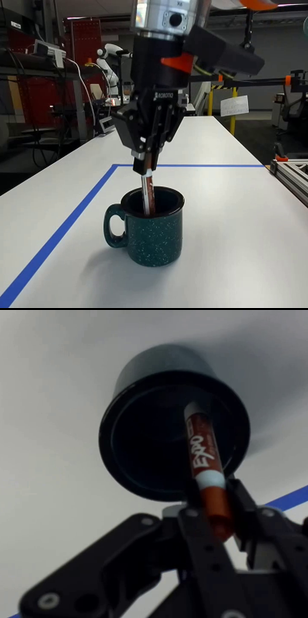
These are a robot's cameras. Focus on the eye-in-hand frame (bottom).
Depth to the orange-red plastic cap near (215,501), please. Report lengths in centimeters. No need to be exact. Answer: about 15 cm
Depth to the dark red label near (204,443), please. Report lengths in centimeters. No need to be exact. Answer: about 19 cm
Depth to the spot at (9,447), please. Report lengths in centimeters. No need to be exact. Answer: about 32 cm
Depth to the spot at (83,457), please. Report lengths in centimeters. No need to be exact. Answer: about 33 cm
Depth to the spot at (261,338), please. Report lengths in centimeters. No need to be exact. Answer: about 27 cm
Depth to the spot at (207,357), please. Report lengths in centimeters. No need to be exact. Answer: about 27 cm
